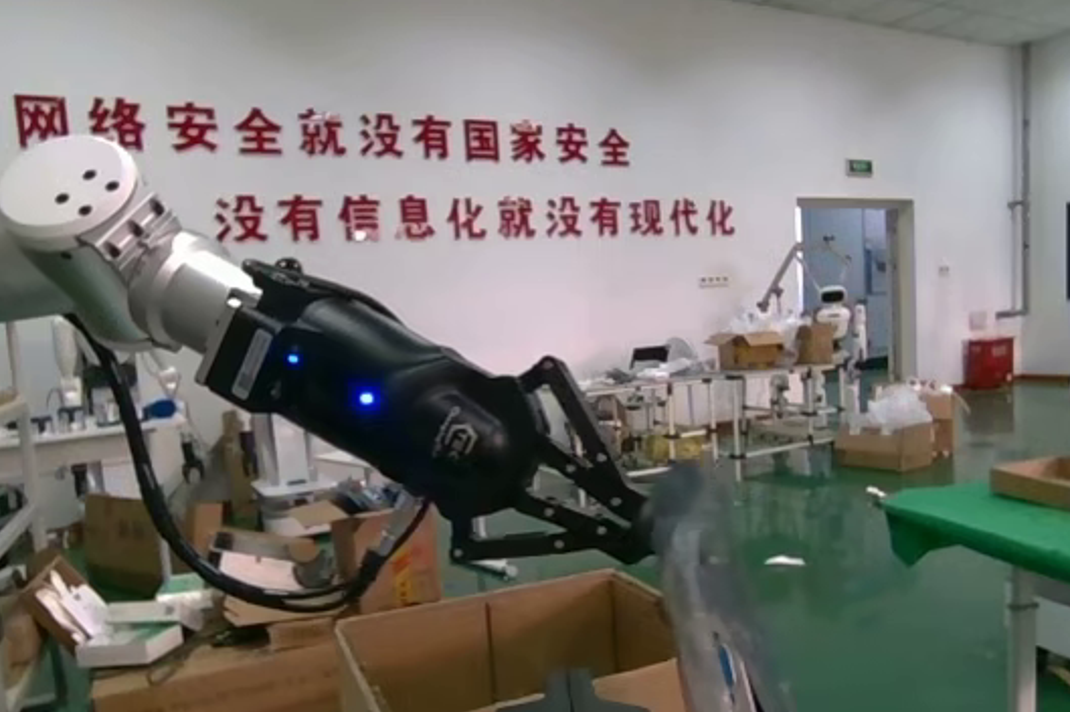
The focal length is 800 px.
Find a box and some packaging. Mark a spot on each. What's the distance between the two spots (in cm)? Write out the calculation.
Box: pixel (899, 452), depth ≈ 464.2 cm
Packaging: pixel (751, 350), depth ≈ 476.4 cm
Difference in the image plane ≈ 103.3 cm
Depth difference = 476.4 - 464.2 = 12.2 cm
Total distance = √(difference in the image plane² + depth difference²) = √(103.3² + 12.2²) = 104.0 cm
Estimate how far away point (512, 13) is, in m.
5.57
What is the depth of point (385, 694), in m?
0.76
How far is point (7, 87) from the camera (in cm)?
437.5
